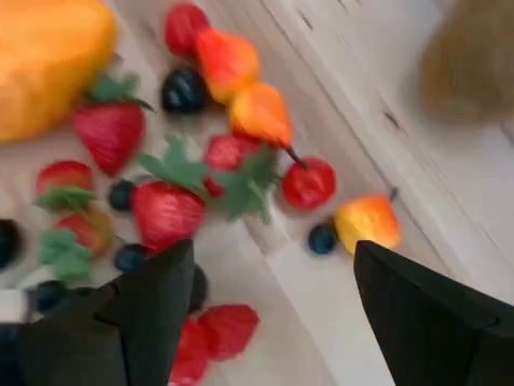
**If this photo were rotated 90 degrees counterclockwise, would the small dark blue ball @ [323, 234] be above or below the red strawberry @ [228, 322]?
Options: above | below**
above

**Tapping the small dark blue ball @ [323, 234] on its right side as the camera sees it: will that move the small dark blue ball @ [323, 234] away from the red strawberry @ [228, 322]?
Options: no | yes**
no

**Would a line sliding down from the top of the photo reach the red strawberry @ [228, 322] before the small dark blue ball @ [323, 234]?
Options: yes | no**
no

